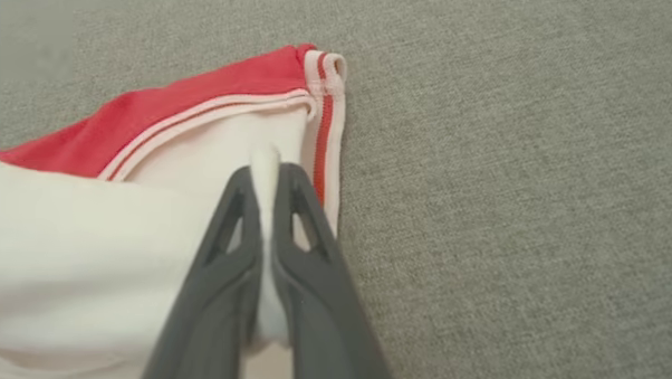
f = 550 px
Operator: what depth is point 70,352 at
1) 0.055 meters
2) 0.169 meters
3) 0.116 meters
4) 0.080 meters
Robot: 3)
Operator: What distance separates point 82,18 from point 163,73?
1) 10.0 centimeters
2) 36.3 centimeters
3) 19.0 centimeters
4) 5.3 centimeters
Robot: 1)
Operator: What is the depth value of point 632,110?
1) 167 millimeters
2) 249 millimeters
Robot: 1)
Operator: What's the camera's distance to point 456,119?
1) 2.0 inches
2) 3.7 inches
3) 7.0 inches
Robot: 3)
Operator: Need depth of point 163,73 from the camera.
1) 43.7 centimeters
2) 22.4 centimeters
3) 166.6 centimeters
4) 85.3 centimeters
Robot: 2)
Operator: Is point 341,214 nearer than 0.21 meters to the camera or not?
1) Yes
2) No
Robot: 1)
